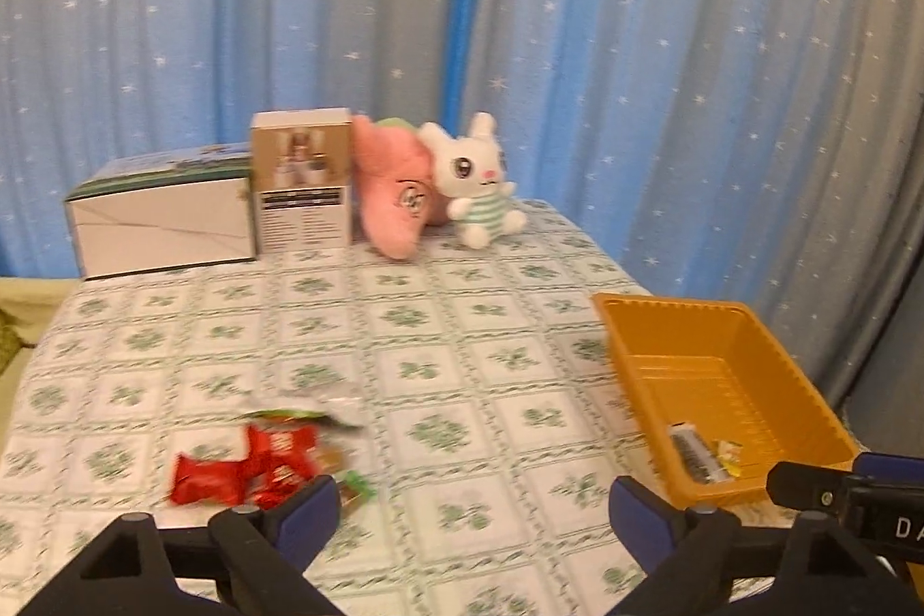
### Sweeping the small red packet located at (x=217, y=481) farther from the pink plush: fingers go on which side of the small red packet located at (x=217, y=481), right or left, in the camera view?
right

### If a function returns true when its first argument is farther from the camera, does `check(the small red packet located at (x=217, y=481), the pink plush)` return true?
no

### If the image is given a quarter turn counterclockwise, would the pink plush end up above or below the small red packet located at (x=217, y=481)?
above

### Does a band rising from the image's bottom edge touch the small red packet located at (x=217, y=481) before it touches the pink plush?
yes

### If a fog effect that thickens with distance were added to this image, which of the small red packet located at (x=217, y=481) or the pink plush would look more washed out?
the pink plush

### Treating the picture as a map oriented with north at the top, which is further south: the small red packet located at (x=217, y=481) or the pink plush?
the small red packet

